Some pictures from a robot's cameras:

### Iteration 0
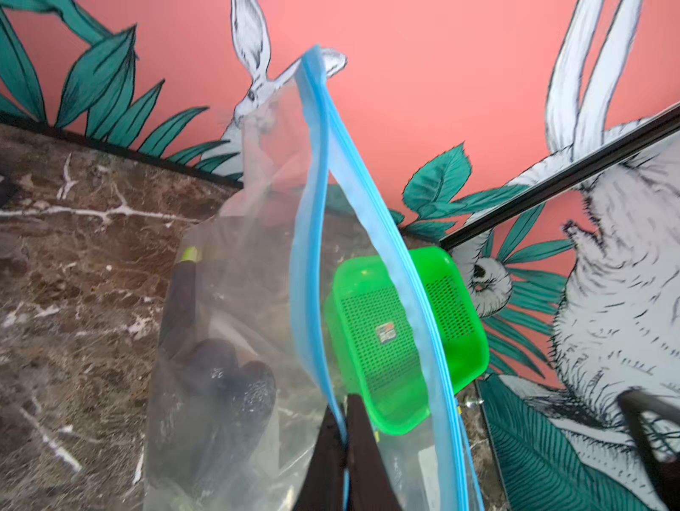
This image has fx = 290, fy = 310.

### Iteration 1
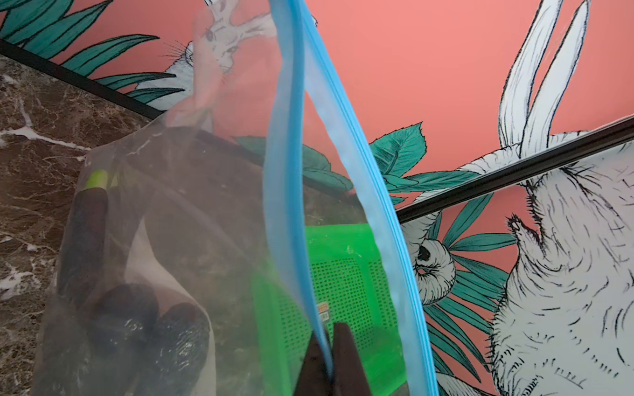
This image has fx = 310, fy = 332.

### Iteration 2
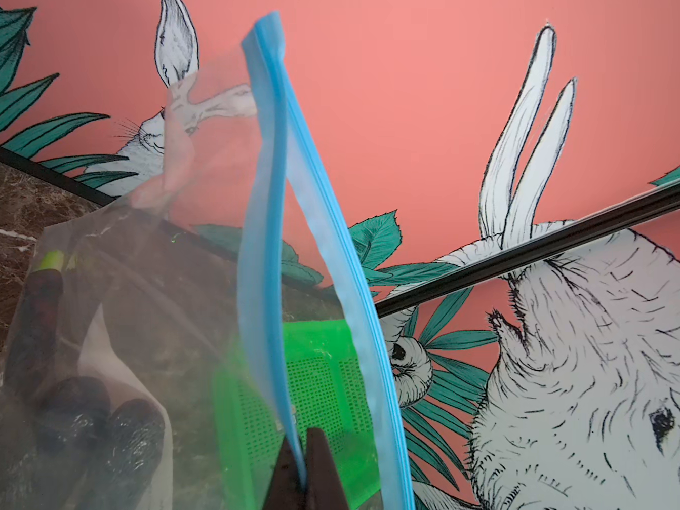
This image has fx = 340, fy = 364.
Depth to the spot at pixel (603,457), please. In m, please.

0.61

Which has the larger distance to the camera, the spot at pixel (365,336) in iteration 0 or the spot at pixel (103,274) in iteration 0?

spot at pixel (365,336) in iteration 0

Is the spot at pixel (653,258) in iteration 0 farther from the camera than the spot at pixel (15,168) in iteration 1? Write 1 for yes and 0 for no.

1

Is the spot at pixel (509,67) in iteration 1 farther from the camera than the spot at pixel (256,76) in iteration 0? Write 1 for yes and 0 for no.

1

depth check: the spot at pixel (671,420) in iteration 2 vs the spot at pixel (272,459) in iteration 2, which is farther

spot at pixel (671,420) in iteration 2

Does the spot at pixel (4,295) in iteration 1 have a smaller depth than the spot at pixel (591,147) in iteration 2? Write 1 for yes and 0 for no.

1

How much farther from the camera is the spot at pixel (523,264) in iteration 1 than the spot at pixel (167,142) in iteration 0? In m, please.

0.21

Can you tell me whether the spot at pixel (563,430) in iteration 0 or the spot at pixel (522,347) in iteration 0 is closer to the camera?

spot at pixel (563,430) in iteration 0

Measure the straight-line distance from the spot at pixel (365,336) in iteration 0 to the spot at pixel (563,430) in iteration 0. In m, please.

0.49

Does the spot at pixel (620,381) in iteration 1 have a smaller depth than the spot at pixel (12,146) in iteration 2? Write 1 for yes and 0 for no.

0

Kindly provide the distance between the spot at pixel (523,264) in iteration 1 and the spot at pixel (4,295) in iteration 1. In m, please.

0.85

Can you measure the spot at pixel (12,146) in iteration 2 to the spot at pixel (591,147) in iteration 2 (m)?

0.84

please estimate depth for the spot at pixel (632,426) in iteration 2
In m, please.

0.60

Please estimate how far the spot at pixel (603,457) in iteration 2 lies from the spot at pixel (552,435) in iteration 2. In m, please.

0.07

